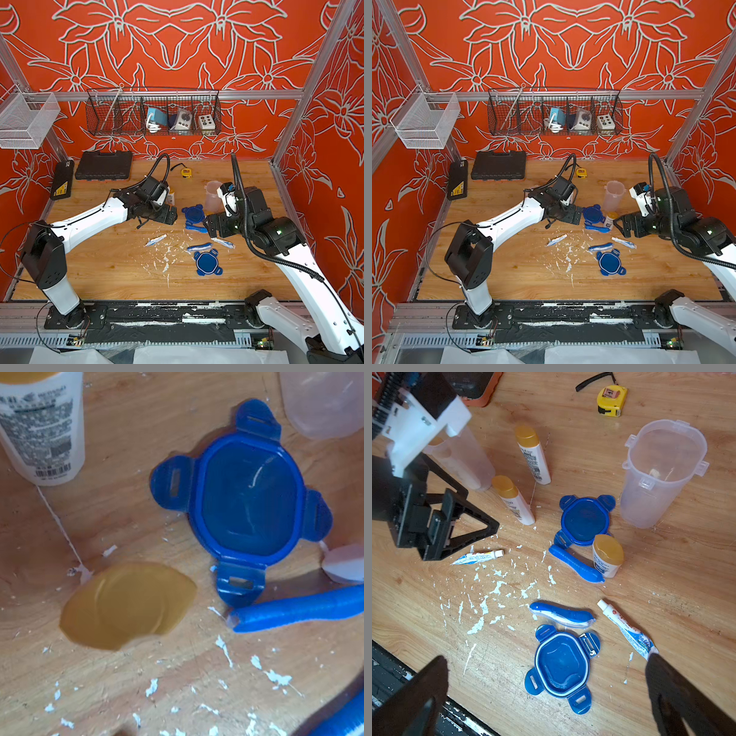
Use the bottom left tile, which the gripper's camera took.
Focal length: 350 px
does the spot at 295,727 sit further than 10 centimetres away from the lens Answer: Yes.
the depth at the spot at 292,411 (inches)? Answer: 10.2 inches.
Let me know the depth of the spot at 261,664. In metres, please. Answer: 0.233 metres.
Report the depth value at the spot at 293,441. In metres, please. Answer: 0.262 metres.
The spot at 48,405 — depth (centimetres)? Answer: 13.1 centimetres.
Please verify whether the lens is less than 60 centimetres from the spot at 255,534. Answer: Yes.
